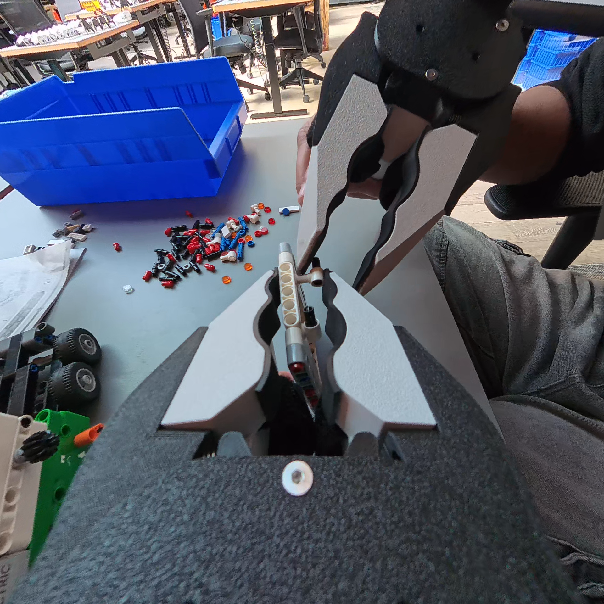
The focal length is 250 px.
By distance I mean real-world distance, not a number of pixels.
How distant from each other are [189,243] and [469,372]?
28.6cm

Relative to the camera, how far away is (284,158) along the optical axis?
38.9cm

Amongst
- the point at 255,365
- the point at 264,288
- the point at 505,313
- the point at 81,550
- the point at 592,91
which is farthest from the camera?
the point at 505,313

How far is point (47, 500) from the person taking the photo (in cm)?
12.0

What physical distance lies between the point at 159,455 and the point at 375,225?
274 mm

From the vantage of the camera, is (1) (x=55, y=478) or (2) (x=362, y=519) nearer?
(2) (x=362, y=519)

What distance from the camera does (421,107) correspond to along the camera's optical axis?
5.41 inches

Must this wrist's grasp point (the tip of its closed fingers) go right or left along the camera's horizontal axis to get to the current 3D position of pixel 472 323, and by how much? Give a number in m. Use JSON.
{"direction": "right", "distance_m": 0.233}

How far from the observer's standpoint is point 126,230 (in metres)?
0.311

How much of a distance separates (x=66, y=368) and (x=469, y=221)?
1636mm

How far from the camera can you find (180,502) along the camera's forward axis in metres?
0.046

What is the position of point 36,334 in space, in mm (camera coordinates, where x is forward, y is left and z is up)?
(185, 194, -24)

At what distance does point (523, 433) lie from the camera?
0.864ft

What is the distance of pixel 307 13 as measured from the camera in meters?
2.401

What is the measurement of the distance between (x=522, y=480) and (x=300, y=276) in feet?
0.347

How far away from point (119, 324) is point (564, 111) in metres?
0.466

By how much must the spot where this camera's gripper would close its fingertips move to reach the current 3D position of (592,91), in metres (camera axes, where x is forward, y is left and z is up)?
(0.074, -0.260, 0.174)

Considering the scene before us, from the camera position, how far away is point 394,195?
0.510ft

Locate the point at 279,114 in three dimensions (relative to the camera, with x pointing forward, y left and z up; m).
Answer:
(2.474, 0.216, 1.829)

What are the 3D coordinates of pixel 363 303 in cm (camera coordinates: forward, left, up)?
(10.8, -2.6, 0.0)

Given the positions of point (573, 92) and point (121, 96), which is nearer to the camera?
point (573, 92)

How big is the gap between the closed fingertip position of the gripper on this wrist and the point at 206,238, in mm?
175

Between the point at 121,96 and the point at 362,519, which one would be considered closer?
the point at 362,519

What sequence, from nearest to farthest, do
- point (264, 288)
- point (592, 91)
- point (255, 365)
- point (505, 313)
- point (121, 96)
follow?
1. point (255, 365)
2. point (264, 288)
3. point (592, 91)
4. point (505, 313)
5. point (121, 96)

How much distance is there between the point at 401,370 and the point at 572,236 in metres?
0.555

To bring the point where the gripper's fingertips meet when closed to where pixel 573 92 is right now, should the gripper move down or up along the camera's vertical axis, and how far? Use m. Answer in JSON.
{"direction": "up", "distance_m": 0.184}

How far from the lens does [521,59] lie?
4.89 inches
